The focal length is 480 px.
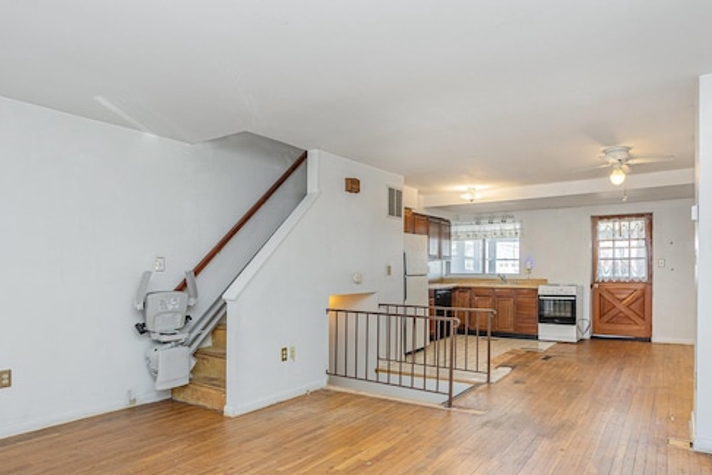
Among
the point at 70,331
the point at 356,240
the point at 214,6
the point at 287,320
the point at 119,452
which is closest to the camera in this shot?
the point at 214,6

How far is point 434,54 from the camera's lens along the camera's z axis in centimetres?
271

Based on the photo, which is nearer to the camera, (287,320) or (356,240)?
(287,320)

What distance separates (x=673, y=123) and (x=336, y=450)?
371 centimetres

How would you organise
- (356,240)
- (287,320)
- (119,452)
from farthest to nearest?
1. (356,240)
2. (287,320)
3. (119,452)

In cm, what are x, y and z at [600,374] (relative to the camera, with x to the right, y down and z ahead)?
(276, 155, 513)

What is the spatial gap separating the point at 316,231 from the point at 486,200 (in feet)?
11.1

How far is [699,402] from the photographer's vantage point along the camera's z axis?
9.38 feet

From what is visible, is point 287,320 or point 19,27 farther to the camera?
point 287,320

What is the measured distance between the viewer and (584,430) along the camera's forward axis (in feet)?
11.1

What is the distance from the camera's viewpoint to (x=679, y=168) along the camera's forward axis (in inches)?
217

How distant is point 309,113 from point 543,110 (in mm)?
1798

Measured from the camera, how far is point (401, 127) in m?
4.15

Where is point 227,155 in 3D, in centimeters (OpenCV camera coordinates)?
(-136, -86, 522)

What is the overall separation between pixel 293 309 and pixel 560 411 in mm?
2555

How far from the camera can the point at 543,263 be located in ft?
26.8

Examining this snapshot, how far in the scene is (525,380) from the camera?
4928mm

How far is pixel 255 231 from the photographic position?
18.2 ft

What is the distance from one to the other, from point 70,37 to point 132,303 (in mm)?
2291

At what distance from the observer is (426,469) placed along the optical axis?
275cm

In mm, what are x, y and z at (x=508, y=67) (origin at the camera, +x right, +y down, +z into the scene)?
(916, -1011, 2866)

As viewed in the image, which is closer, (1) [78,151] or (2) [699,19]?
(2) [699,19]

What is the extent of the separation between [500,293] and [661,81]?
5.40m
